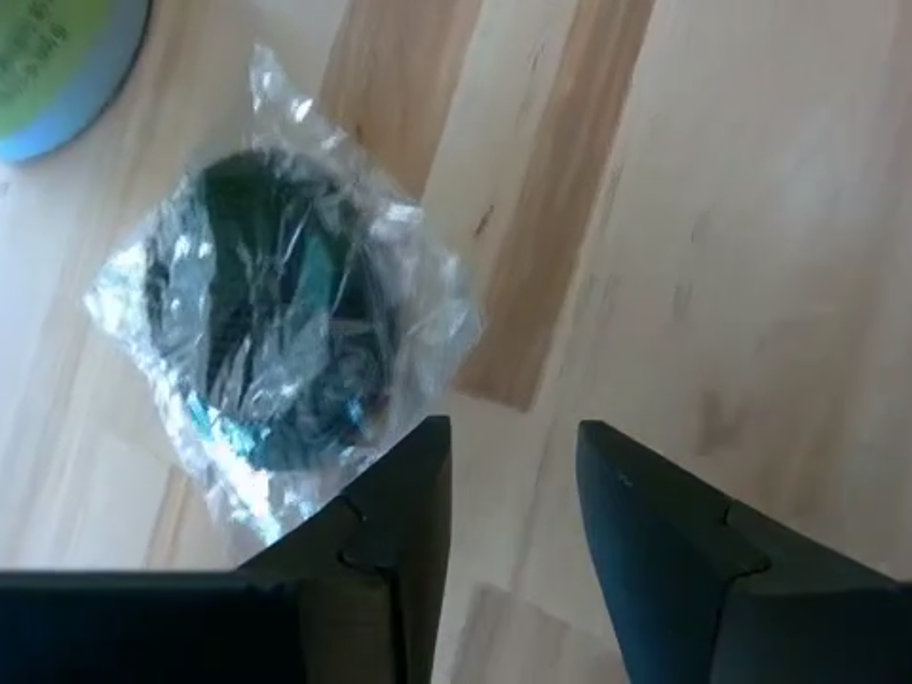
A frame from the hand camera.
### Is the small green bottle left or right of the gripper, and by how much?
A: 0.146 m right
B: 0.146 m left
B

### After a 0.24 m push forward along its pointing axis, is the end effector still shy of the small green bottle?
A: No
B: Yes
A

